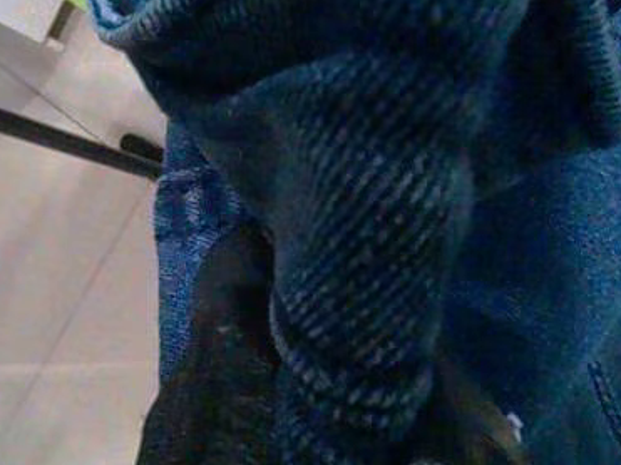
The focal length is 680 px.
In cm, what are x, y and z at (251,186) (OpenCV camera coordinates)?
(-0.6, -0.5, 6.9)

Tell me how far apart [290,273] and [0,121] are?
2.116 feet

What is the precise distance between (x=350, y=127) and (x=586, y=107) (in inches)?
0.95

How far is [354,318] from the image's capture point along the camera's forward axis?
0.190 ft

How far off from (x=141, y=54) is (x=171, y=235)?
0.056 metres

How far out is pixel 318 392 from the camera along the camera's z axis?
2.33 inches

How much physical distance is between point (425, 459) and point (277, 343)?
1.6cm

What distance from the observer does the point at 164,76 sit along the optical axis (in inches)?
2.69

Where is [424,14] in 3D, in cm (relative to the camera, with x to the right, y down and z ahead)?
(0.9, -1.8, 5.5)

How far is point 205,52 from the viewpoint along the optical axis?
0.064m

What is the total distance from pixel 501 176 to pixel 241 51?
28 millimetres

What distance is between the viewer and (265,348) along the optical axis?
0.066 m

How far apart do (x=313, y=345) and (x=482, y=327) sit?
4.8cm

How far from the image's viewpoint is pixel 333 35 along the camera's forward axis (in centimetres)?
5.8

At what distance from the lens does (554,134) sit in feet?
0.220

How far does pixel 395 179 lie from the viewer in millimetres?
57

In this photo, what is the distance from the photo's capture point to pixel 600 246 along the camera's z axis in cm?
10.3

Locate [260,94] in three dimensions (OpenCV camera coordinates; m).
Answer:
(-0.005, -0.013, 0.063)
